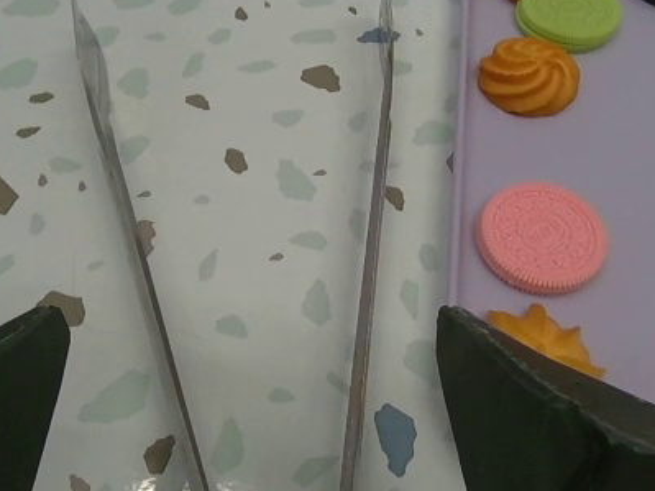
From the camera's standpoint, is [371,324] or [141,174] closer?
[371,324]

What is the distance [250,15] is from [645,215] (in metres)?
0.195

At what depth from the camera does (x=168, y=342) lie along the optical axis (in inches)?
8.51

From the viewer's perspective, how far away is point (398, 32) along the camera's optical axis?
0.983ft

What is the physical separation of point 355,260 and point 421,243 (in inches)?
0.99

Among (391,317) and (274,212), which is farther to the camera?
(274,212)

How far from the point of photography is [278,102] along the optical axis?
0.903 ft

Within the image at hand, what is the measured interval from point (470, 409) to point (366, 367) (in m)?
0.086

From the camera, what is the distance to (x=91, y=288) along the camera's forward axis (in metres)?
0.227

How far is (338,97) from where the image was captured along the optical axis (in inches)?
10.91

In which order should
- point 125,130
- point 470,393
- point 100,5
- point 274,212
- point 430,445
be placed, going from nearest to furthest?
point 470,393 → point 430,445 → point 274,212 → point 125,130 → point 100,5

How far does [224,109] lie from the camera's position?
0.897 ft

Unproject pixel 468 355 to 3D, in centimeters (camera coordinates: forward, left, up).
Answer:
(12.9, -2.8, -2.2)

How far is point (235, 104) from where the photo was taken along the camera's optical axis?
0.274 meters

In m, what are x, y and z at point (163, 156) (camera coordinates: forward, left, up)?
(0.259, 0.068, 0.037)

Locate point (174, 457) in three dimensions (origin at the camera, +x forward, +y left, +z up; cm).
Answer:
(19.7, 4.7, -6.5)

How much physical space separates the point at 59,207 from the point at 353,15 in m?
0.163

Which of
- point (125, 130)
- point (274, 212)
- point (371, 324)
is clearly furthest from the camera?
point (125, 130)

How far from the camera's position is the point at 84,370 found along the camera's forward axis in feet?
0.692

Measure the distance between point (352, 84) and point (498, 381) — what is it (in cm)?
19.3

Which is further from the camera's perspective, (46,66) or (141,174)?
(46,66)

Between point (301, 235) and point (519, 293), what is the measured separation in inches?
3.14

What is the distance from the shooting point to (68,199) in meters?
0.247
